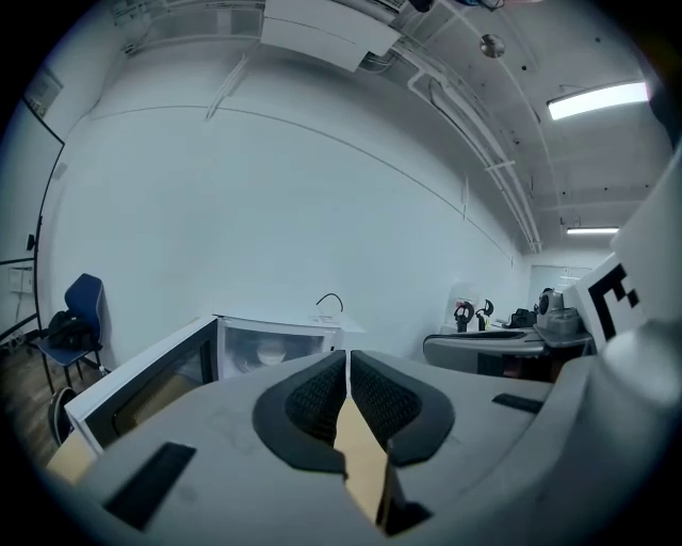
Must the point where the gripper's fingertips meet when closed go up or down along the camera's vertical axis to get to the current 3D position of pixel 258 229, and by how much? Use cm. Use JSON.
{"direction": "up", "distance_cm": 28.6}

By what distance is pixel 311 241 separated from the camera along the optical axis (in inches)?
36.78

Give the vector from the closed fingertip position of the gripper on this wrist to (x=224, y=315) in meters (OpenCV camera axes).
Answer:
(-0.297, 0.052, 0.223)

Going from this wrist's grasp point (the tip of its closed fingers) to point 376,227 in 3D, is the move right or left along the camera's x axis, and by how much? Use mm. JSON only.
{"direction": "right", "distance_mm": 230}

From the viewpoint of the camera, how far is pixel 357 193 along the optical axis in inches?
40.82

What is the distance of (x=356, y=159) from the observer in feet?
3.353

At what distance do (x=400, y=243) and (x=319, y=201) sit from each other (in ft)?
2.228

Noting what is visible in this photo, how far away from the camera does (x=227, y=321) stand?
0.333 metres

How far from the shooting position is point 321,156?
0.923m

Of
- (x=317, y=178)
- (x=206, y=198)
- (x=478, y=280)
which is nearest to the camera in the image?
(x=206, y=198)

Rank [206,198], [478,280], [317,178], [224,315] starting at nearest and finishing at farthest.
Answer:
[224,315] → [206,198] → [317,178] → [478,280]

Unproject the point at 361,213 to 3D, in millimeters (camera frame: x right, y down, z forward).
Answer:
(127, -396, 1056)

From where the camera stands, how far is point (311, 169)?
90.6cm

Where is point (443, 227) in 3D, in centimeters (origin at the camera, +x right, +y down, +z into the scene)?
(99.8, -43.9, 141.6)

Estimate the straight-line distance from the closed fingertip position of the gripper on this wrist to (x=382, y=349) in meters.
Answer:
1.251

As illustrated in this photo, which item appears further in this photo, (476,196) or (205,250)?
(476,196)

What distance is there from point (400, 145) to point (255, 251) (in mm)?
1464

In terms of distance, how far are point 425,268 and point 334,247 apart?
2.821ft

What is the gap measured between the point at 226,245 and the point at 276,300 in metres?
0.409

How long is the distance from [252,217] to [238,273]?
320mm

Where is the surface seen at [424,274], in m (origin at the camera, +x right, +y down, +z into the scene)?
(0.715, 0.024, 1.323)

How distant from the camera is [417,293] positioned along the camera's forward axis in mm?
1299

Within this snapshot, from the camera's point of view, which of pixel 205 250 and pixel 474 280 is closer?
pixel 205 250

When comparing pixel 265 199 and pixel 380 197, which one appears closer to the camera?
pixel 265 199

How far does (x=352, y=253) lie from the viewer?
3.415 feet

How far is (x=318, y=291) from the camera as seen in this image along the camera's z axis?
963mm

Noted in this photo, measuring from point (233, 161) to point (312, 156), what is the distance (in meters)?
0.486
